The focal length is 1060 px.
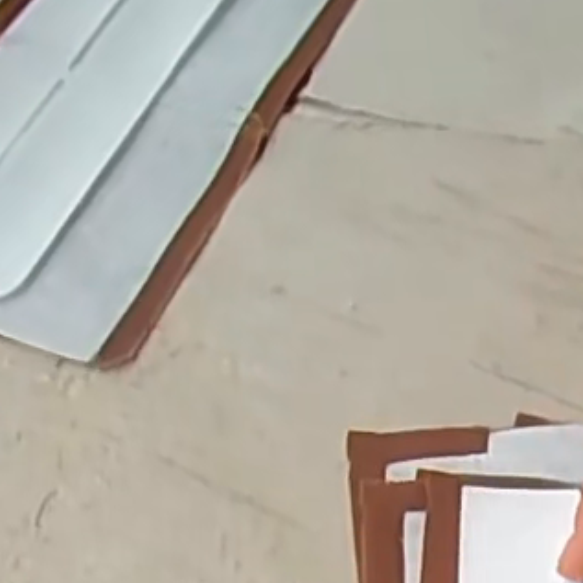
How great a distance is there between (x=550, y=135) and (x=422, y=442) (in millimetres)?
142

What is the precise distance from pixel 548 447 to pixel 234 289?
11.5 centimetres

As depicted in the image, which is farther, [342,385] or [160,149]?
[160,149]

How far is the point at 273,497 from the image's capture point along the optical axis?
30.5 centimetres

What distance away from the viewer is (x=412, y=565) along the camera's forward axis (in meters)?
0.28

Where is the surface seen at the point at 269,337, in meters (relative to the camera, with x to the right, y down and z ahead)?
(-0.007, 0.015, 0.344)

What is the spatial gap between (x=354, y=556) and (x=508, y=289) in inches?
4.34

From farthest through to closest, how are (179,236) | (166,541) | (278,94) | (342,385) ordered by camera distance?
(278,94), (179,236), (342,385), (166,541)

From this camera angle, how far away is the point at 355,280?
0.35 metres

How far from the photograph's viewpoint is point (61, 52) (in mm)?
425

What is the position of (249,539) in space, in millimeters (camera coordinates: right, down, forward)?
(-12, 71, 297)

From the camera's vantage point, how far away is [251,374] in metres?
0.34

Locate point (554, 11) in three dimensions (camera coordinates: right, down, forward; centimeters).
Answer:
(10.6, -11.2, 44.9)

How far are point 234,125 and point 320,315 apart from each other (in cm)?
9.7

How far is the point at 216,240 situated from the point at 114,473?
0.10 metres

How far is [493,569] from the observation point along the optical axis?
0.880 feet

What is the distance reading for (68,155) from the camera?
0.40 meters

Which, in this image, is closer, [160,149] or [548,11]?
[160,149]

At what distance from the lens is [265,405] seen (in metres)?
0.33

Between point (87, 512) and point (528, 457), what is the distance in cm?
12.9

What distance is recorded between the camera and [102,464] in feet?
1.03

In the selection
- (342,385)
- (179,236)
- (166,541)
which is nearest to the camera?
(166,541)

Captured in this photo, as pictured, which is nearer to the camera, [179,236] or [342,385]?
[342,385]
